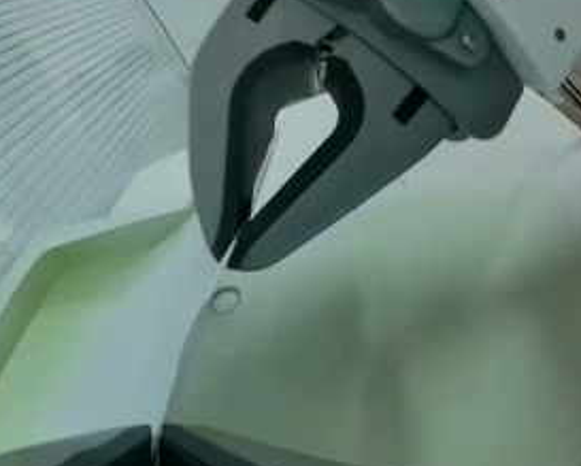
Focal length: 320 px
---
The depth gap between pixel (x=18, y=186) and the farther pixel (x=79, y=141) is 13 cm.
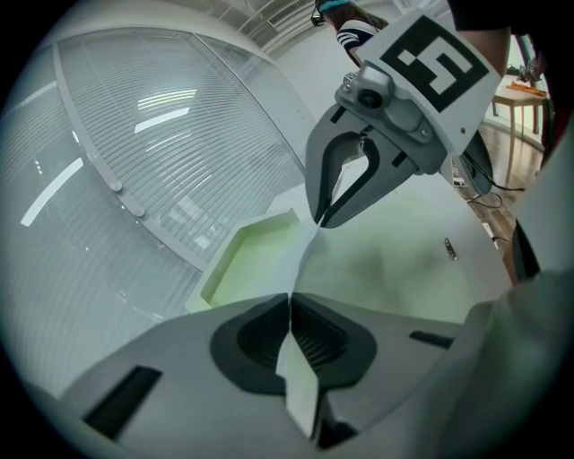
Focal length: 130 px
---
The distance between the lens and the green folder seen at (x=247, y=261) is 33 cm.
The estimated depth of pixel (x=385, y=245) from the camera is 18 cm.
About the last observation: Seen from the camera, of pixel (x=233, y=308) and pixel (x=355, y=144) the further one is pixel (x=355, y=144).
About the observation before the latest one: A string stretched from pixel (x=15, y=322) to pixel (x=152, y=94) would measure 67 cm.
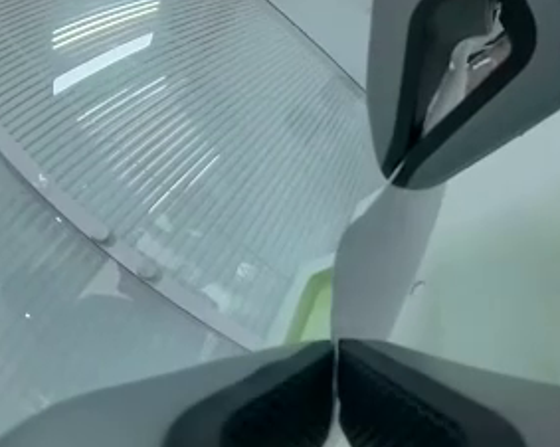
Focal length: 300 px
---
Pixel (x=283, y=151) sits 73 cm from the camera.
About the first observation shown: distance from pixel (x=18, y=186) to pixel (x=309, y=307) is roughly 39 cm
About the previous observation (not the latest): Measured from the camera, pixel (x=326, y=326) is 6 cm away.
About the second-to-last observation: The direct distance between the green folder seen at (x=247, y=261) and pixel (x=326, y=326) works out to 29 cm.
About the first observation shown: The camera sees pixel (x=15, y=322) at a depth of 22 cm.
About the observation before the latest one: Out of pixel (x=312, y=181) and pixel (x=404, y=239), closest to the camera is pixel (x=312, y=181).
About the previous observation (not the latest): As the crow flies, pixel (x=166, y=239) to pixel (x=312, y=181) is 37 cm.
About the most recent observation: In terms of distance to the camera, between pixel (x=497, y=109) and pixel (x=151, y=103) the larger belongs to pixel (x=151, y=103).
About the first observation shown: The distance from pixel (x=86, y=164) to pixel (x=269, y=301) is 42 cm.
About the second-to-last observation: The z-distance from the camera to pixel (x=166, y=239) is 28 cm.
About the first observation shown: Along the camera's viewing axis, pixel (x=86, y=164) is 45 cm out.
